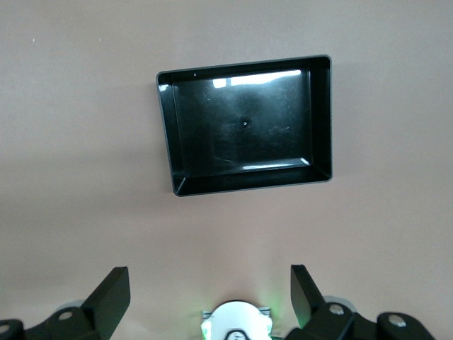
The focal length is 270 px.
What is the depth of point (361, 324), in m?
0.102
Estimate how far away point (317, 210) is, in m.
0.666
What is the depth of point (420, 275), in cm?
71.1
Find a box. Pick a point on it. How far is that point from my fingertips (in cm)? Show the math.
Where the fingertips would meet: pixel (210, 270), depth ≈ 16.4 cm
Box: pixel (248, 185), depth ≈ 56.8 cm
Ahead = object depth - fingertip depth = 56.8 - 16.4 = 40.4 cm
Right of the fingertips ≈ 5.2 cm
Down from the fingertips ≈ -2.9 cm
Distance = sqrt(ahead^2 + right^2 + down^2) = sqrt(40.4^2 + 5.2^2 + (-2.9)^2) = 40.8 cm
